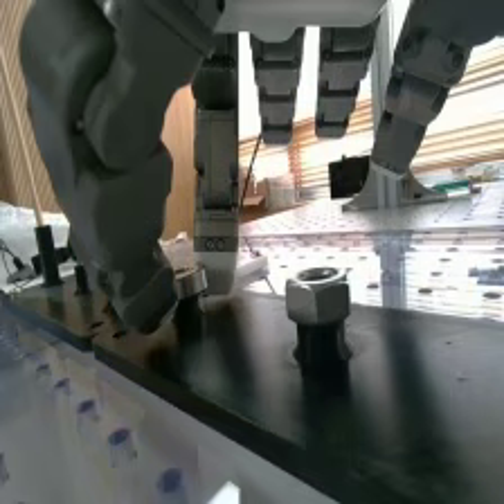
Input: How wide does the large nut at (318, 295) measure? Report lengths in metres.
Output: 0.017 m
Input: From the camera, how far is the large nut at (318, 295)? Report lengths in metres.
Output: I'd say 0.085 m.
